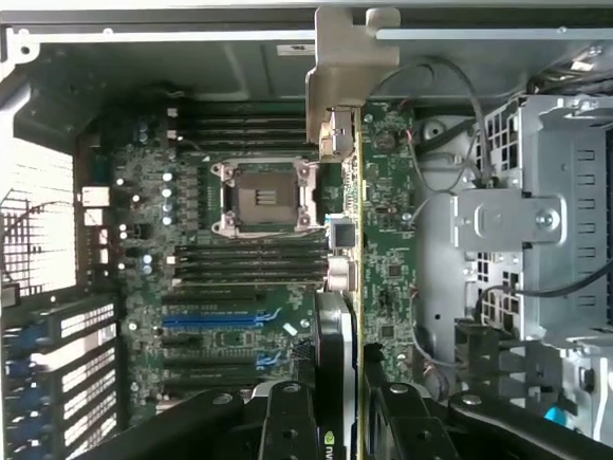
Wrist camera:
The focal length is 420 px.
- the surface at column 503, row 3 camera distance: 0.252 m
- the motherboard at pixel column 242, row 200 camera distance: 0.397 m
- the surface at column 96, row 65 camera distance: 0.313 m
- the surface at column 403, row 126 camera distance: 0.402 m
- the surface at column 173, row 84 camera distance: 0.366 m
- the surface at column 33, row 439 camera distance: 0.283 m
